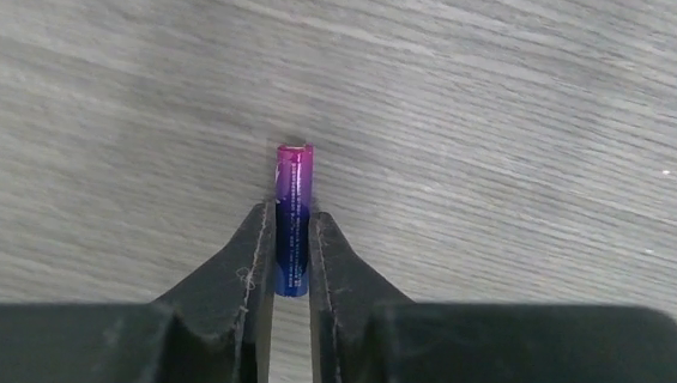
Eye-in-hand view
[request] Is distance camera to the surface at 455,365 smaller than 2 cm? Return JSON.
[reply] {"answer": false}
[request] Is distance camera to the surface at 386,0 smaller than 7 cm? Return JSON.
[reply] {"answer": false}
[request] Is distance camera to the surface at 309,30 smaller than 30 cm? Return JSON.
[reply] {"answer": true}
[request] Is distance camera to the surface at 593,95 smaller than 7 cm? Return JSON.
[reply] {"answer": false}
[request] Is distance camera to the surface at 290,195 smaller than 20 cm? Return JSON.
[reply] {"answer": true}
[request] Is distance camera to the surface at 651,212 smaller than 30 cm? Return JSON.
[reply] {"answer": true}
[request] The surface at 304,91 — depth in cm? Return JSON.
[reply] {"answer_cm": 14.6}
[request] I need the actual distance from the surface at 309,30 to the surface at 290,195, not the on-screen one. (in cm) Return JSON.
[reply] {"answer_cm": 4.6}
